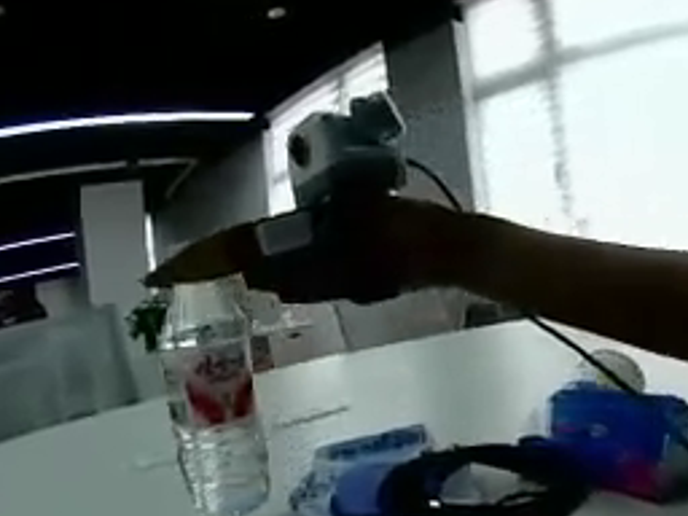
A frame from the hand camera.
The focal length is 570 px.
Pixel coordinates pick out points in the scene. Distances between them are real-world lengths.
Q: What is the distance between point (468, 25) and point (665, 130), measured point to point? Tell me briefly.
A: The distance is about 1.48 m.
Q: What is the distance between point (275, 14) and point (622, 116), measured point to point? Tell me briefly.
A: The distance is about 2.06 m.
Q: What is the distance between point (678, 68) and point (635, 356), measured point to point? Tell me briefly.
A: The distance is about 2.06 m.
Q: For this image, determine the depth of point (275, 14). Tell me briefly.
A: The depth is 3.27 m.
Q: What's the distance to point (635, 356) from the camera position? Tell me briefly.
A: Close to 0.82 m.
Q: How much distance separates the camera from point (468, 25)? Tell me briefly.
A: 3.31 m, roughly.
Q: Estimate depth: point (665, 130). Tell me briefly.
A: Roughly 2.31 m from the viewpoint.
